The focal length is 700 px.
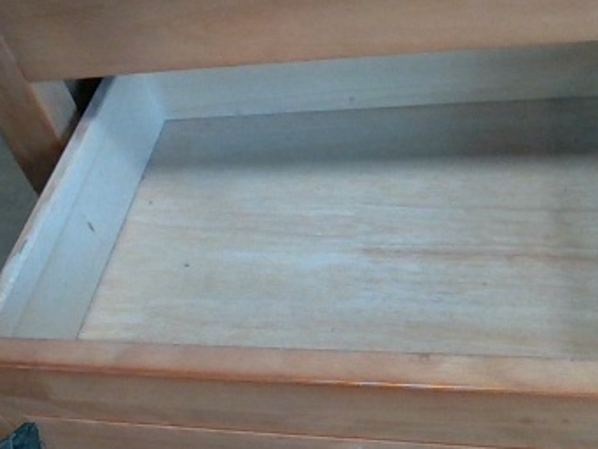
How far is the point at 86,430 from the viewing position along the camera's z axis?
28.7 cm

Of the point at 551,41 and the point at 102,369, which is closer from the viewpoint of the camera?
the point at 102,369

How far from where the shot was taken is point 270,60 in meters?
0.357

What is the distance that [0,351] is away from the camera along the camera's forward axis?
26.4 cm

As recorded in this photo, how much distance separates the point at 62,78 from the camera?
0.384m

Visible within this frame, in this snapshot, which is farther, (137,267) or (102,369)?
(137,267)

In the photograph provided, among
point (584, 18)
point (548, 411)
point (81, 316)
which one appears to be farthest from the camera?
point (81, 316)

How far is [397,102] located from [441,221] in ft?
0.364

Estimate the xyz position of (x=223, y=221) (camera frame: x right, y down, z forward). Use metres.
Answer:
(-0.048, -0.001, 0.438)

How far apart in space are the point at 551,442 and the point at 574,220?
188 millimetres

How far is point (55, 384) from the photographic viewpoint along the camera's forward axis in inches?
10.31

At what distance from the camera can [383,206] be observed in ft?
1.401

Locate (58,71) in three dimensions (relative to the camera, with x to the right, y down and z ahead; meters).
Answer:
(-0.131, -0.083, 0.381)

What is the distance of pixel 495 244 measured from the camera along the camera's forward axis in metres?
0.394

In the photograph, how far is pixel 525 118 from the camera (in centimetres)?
45.8

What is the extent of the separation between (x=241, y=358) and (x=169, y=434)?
6.1 centimetres

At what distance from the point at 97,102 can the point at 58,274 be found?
0.376 ft

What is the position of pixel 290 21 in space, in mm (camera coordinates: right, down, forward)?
(-5, -95, 338)

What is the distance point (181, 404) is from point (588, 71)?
333mm

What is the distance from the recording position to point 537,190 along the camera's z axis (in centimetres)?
41.6

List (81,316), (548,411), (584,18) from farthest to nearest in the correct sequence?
(81,316), (584,18), (548,411)

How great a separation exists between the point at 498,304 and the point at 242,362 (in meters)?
0.177

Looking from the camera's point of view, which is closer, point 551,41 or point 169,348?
point 169,348
